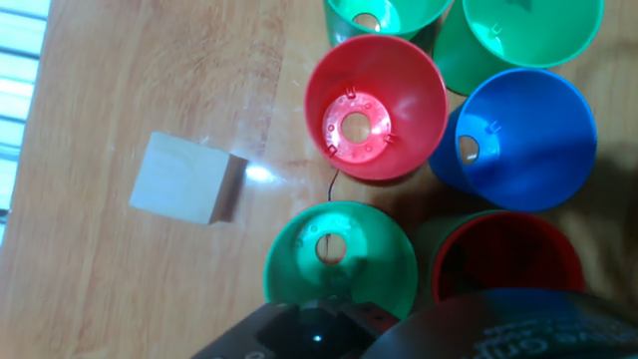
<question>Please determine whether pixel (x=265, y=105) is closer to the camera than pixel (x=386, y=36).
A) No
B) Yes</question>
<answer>A) No</answer>
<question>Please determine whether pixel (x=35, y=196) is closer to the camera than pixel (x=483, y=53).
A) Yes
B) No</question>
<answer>B) No</answer>
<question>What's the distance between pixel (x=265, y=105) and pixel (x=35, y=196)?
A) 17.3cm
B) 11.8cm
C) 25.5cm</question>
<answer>A) 17.3cm</answer>
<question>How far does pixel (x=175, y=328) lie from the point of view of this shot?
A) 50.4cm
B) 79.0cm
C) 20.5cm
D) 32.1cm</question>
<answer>D) 32.1cm</answer>
